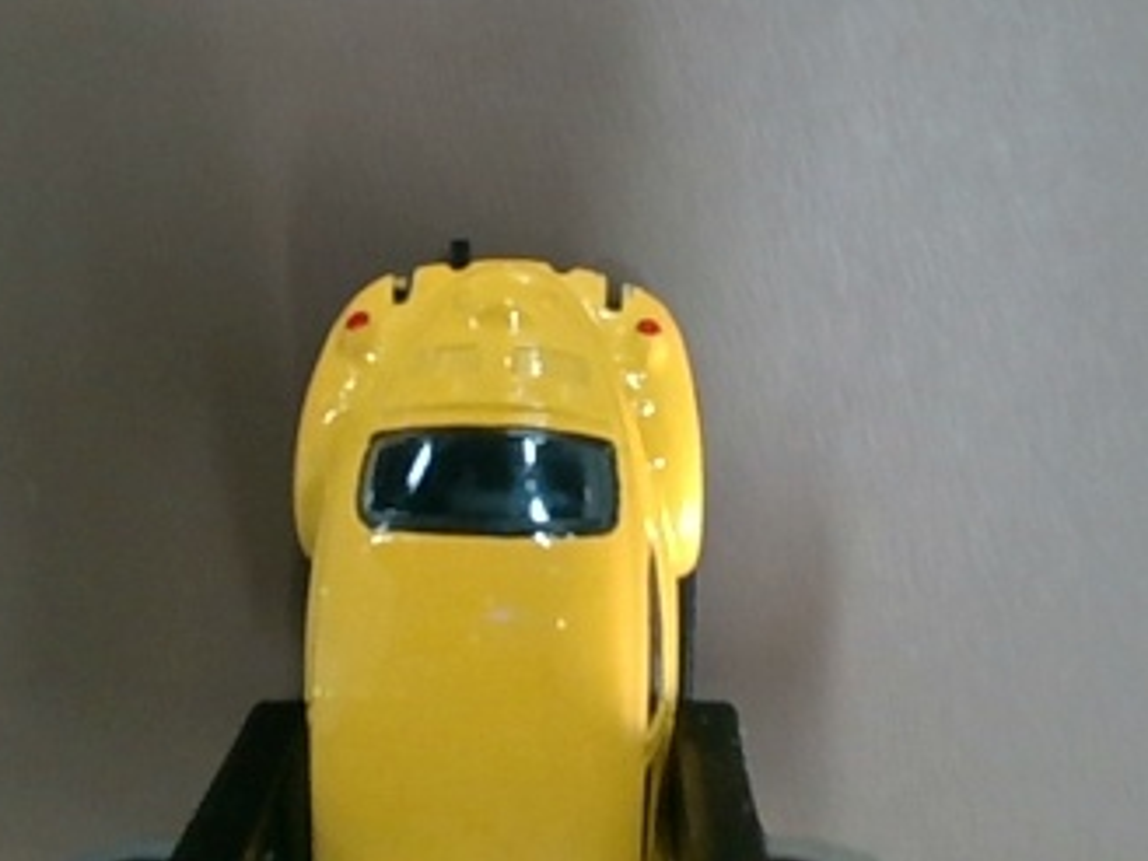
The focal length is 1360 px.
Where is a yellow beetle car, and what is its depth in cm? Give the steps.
Location: (498, 474)
Opposite edges: (307, 665), (681, 670)
Size in the image = sqrt((681 - 307)^2 + (670 - 665)^2) = 374 px
Physical size ≈ 3.7 cm
Distance = focal length * physical size / size in the image = 1360 * 3.7 / 374 = 13.5 cm
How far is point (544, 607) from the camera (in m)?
0.128
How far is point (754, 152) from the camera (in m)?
0.164
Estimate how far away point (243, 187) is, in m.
0.165
